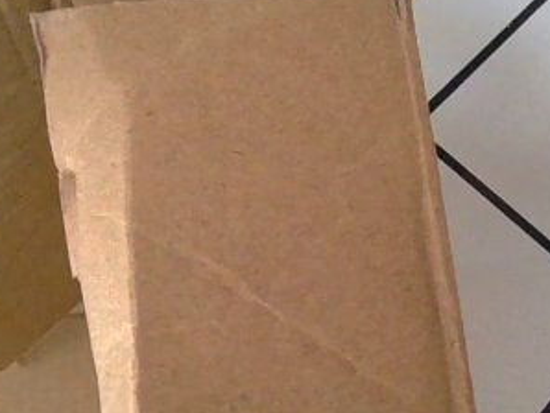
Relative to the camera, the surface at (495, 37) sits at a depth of 29cm.
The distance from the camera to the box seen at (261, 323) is 7cm.
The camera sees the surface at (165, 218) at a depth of 8cm.
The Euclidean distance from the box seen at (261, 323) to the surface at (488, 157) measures 21cm.
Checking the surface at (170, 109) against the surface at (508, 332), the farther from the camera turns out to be the surface at (508, 332).
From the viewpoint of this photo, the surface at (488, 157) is 26cm away.
